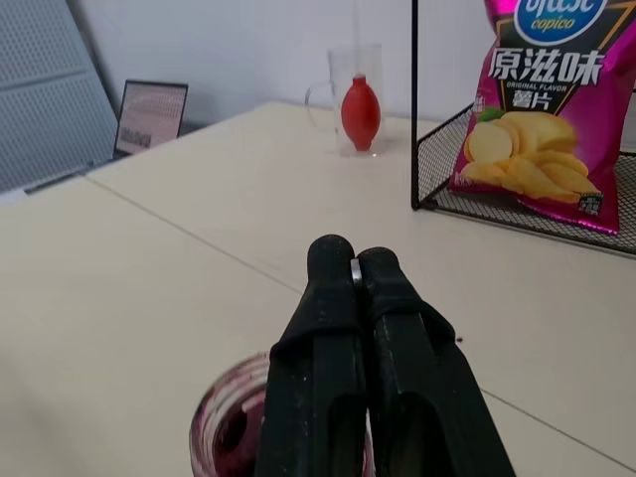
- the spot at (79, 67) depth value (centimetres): 128.3
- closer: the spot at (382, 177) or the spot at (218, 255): spot at (218, 255)
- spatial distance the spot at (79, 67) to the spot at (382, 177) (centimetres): 129.7
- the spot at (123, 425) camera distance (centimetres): 21.8
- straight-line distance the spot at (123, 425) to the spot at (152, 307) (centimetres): 10.3
